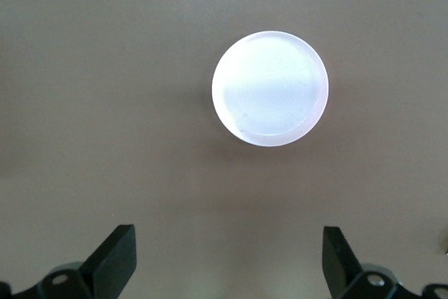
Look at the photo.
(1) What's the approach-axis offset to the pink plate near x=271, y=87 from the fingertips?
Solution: Around 36.6 centimetres to go.
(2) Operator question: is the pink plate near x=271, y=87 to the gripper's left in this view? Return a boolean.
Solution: false
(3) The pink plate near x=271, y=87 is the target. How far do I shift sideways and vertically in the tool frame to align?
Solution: It's 4.2 centimetres to the right and 6.6 centimetres up in the gripper's frame.
